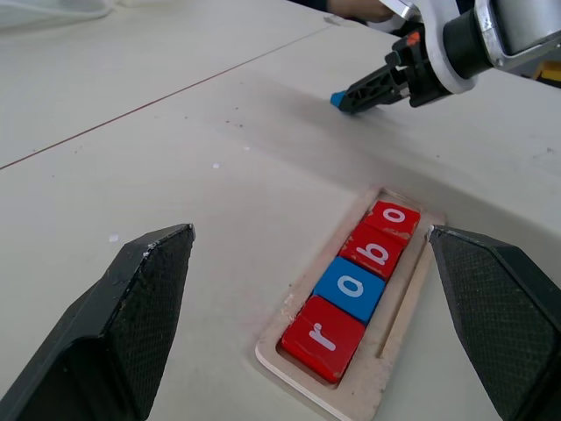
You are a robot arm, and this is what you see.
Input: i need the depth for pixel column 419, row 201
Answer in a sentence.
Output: The depth is 26.3 centimetres.
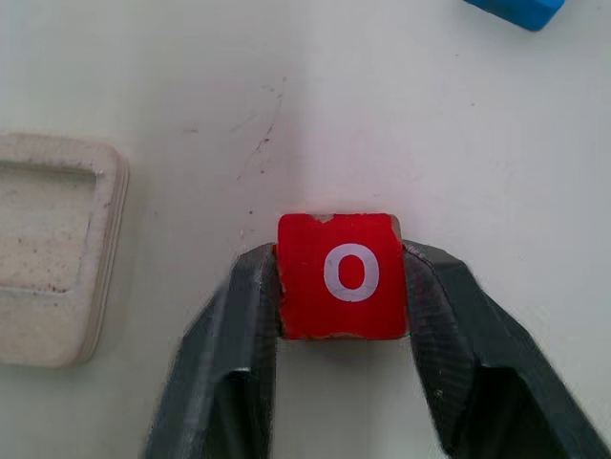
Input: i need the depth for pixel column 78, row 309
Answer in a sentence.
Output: The depth is 9.5 centimetres.
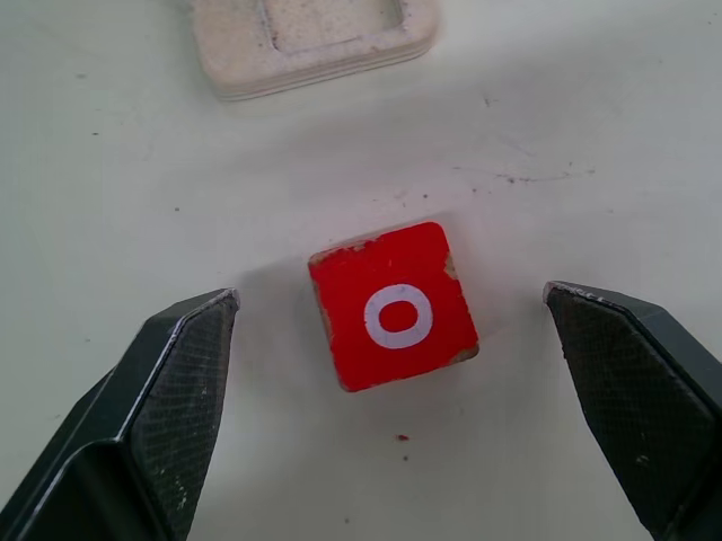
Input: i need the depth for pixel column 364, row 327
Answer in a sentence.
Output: The depth is 9.3 centimetres.
